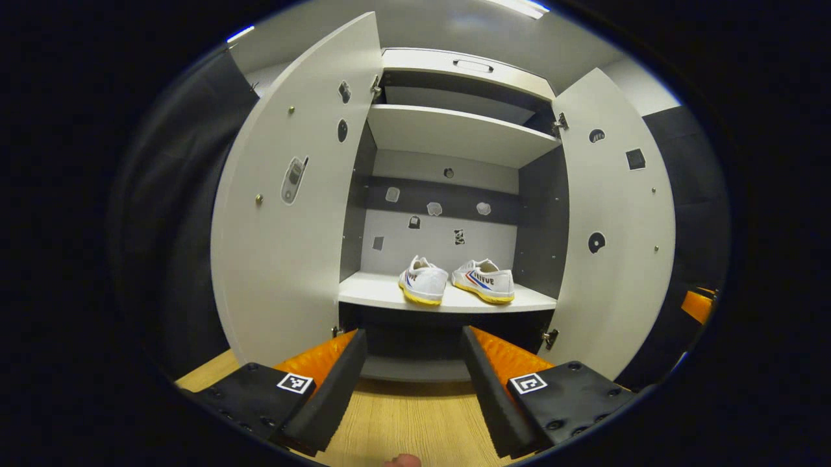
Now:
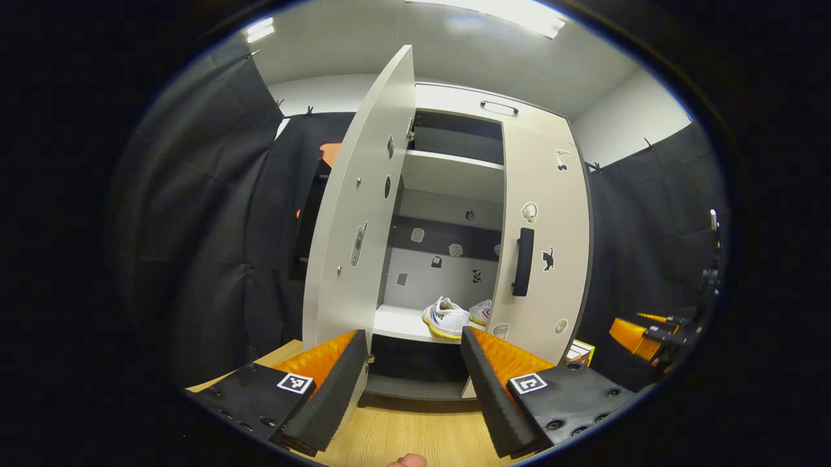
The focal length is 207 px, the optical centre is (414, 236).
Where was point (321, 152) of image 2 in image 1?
hidden
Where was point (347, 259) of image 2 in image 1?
[275, 191]
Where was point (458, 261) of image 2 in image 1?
[437, 220]
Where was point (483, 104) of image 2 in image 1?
[456, 61]
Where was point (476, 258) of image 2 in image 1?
[457, 217]
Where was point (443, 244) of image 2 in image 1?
[421, 204]
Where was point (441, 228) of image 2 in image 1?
[418, 187]
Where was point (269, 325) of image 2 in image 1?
hidden
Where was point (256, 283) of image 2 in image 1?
hidden
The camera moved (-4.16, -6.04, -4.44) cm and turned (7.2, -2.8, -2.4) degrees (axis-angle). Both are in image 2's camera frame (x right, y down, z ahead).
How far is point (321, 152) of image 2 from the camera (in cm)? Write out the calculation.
Same point in image 1: hidden, so can't triangulate
Estimated depth: about 98.7 cm
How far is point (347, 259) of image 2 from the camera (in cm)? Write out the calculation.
Same point in image 1: (275, 191)
Lens distortion: too large to triangulate
Estimated depth: about 21.0 cm
